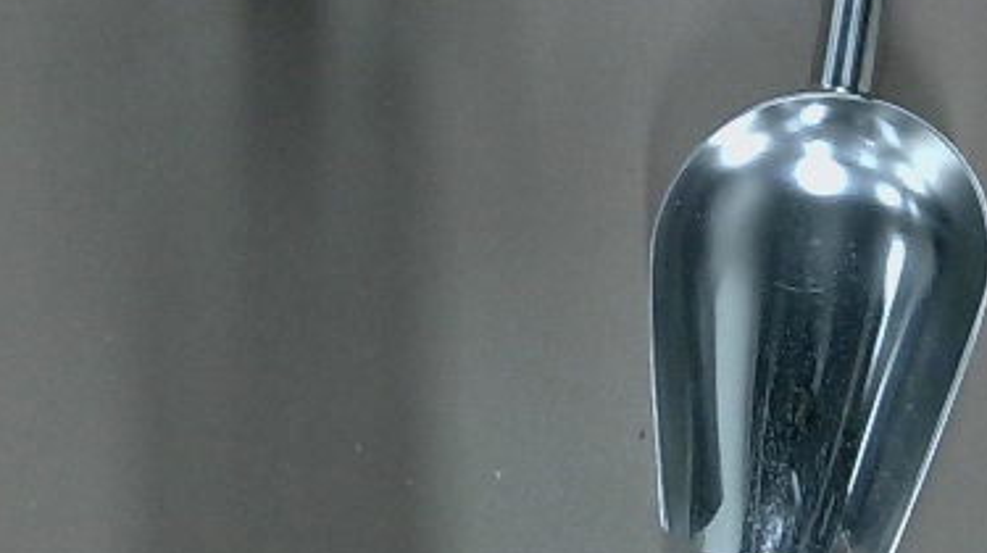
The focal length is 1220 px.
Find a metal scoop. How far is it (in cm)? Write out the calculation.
Position in the image: (822, 248)
Endpoints: (690, 160), (961, 160)
Apparent size = 961 - 690 = 271 px
Real size ≈ 7.7 cm
Depth = focal length · real size / apparent size = 1220 · 7.7 / 271 = 34.7 cm
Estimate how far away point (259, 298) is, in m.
0.374
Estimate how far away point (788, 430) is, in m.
0.361
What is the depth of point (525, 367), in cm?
37.8
